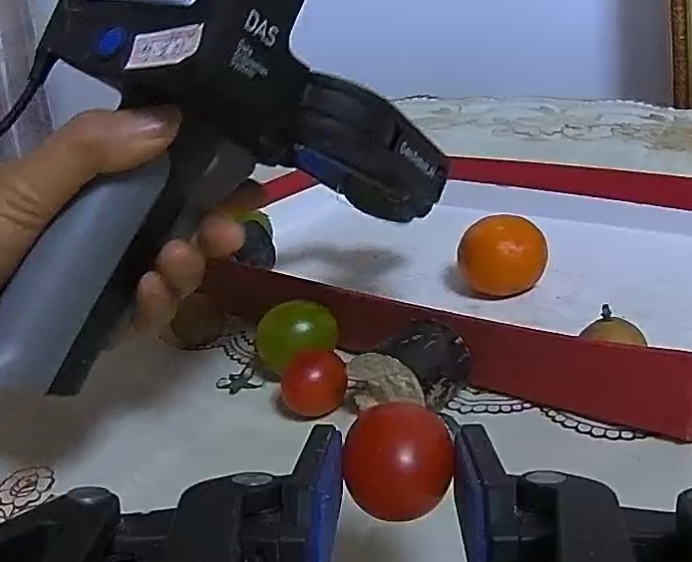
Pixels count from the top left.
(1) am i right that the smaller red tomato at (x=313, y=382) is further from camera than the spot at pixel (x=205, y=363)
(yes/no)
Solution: no
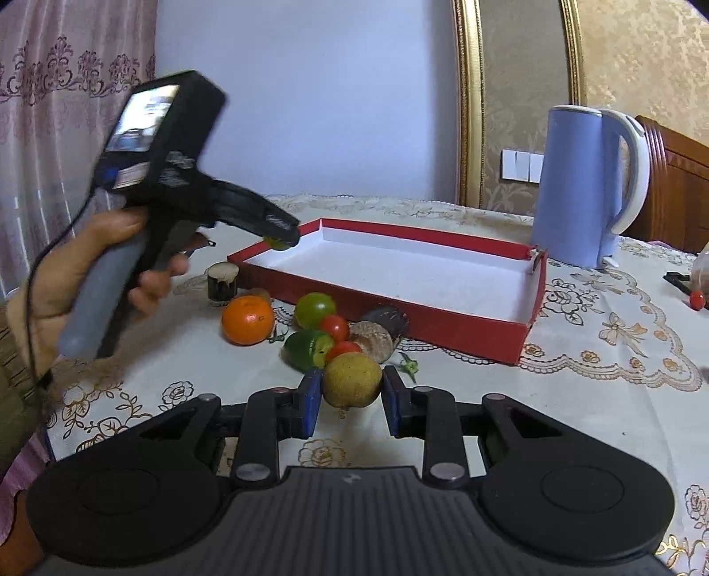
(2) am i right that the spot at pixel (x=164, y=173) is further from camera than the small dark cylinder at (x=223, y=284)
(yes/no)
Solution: no
